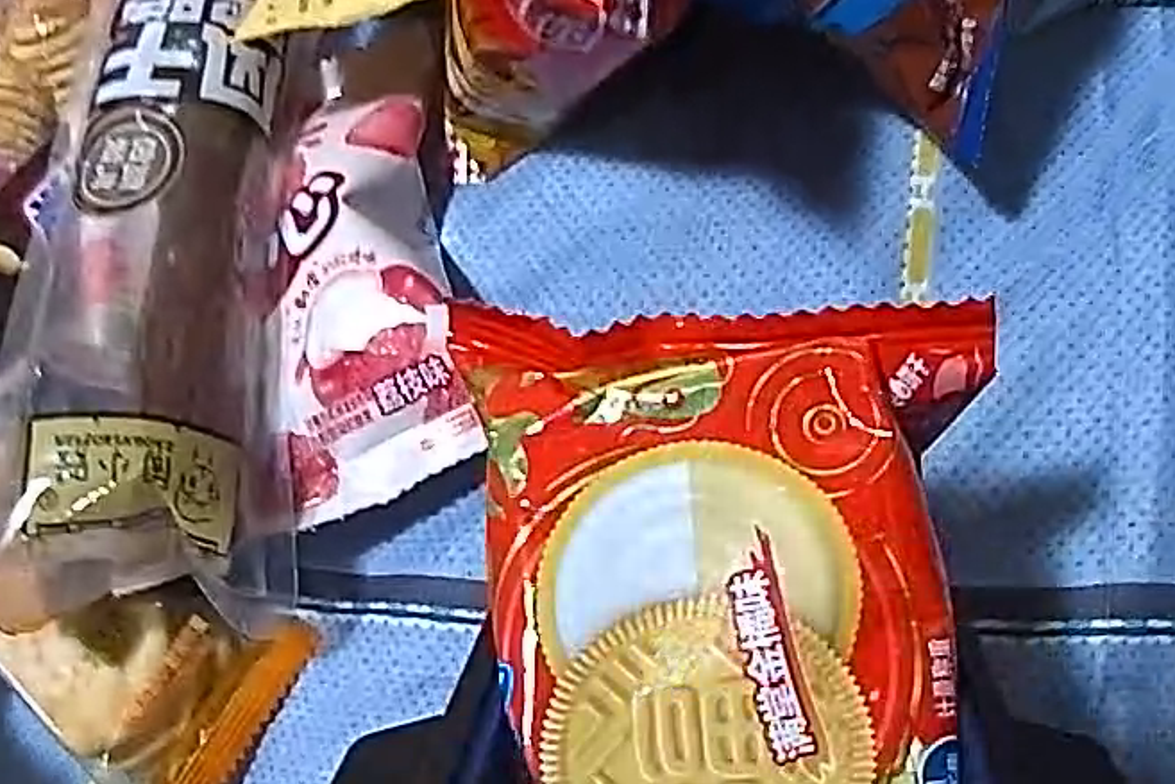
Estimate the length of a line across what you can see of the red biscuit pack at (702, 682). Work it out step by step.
True size ≈ 4.2 cm
Endpoints: (509, 683), (956, 682)
Apparent size = √((956 - 509)² + (683 - 682)²) = 447 px
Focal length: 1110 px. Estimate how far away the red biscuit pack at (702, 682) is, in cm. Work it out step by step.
Depth = focal length · true size / apparent size = 1110 · 4.2 / 447 = 10.4 cm
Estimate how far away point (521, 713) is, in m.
0.10
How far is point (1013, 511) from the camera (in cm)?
17.6
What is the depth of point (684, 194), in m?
0.21
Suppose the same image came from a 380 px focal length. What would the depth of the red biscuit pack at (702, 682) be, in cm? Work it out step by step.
Depth = focal length · true size / apparent size = 380 · 4.2 / 447 = 3.6 cm
